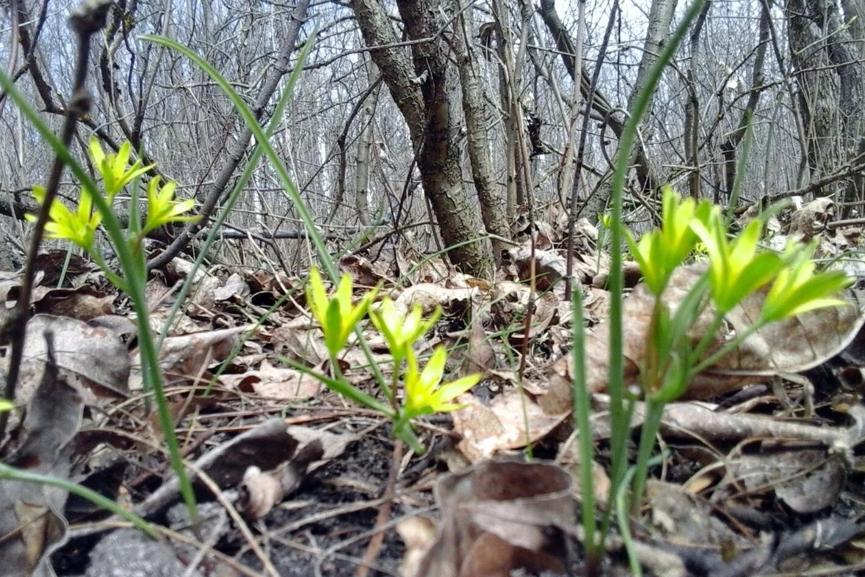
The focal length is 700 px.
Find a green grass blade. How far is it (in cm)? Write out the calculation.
Pixel: (238, 185)
Opposite edges: (156, 346), (315, 29)
Span in pixels = √((315 - 156)² + (346 - 29)²) = 355 px
True span ≈ 9.7 cm
Depth = focal length × true span / span in pixels = 700 × 9.7 / 355 = 19.1 cm
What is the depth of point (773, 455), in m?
0.161
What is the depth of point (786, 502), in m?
0.147
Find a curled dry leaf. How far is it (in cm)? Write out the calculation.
Pixel: (737, 365)
Opposite edges: (556, 365), (857, 330)
Span in pixels = √((857 - 556)² + (365 - 330)²) = 303 px
True span ≈ 7.9 cm
Depth = focal length × true span / span in pixels = 700 × 7.9 / 303 = 18.3 cm
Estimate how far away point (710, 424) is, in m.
0.168
